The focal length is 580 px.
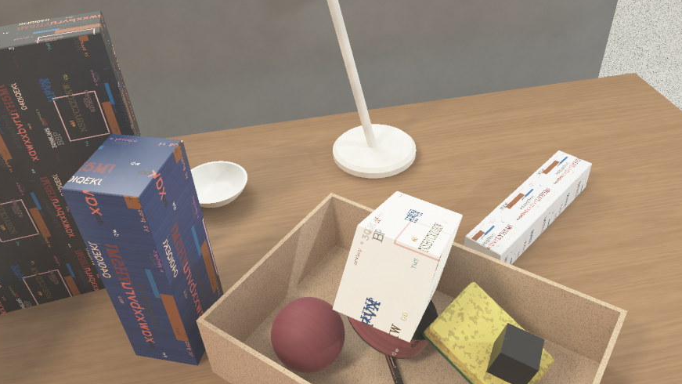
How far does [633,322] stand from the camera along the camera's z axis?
56.3 centimetres

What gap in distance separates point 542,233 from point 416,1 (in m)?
0.435

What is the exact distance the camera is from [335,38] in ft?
3.023

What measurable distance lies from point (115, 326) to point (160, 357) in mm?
71

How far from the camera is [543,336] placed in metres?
0.550

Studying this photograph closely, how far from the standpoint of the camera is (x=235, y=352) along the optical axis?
0.485 m

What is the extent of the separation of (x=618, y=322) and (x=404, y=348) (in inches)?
6.94

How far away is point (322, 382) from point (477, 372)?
141 millimetres

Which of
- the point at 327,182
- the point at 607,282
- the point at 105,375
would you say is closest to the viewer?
the point at 105,375

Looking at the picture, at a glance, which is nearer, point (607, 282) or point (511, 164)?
point (607, 282)

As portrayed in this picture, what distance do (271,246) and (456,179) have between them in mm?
253

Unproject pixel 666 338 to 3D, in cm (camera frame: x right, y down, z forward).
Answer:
(30.6, 13.8, 54.7)

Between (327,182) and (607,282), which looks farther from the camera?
(327,182)

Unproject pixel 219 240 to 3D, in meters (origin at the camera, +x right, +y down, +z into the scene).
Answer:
(-0.142, 0.057, 0.681)

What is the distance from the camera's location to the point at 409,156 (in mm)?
764

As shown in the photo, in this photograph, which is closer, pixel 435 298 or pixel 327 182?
pixel 435 298

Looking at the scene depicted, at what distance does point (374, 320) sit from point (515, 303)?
6.74 inches

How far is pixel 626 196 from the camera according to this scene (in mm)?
706

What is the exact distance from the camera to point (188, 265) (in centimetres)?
50.8

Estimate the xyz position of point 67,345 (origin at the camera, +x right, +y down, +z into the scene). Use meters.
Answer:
(-0.269, 0.152, 0.575)

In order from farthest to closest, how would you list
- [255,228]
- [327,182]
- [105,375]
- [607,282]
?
[327,182], [255,228], [607,282], [105,375]

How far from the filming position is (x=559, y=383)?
20.21 inches

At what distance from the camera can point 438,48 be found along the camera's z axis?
3.171 ft
